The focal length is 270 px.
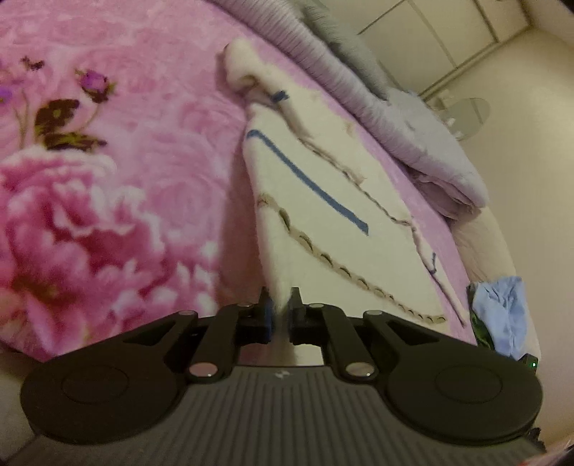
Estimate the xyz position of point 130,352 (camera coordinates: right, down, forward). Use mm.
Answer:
(-43, 35, 61)

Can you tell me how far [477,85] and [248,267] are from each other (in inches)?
99.16

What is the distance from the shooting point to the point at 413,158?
0.961 m

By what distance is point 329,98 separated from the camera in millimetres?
757

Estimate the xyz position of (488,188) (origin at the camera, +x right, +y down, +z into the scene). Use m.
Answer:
(1.336, -0.268, 1.315)

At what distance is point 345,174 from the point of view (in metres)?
0.459

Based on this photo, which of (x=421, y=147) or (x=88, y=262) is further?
(x=421, y=147)

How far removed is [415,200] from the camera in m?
0.926

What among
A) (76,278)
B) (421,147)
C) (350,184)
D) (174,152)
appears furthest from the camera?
(421,147)

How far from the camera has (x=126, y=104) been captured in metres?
0.189

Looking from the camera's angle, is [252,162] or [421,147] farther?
[421,147]

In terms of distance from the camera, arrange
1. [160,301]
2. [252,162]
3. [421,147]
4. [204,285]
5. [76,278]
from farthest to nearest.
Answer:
[421,147] > [252,162] > [204,285] > [160,301] > [76,278]

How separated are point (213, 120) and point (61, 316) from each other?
246 millimetres

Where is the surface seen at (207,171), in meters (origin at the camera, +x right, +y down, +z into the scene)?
(-0.065, -0.052, 0.228)

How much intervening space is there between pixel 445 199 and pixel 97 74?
1405 millimetres

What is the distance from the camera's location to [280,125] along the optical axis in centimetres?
36.5

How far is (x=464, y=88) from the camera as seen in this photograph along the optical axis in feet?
5.464

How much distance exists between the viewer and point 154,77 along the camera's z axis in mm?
235

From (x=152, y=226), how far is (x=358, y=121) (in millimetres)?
887

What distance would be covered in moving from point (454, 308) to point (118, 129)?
0.868 metres

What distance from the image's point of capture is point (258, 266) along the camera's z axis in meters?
0.215

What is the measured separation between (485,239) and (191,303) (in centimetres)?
147.5

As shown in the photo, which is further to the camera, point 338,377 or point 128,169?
point 128,169
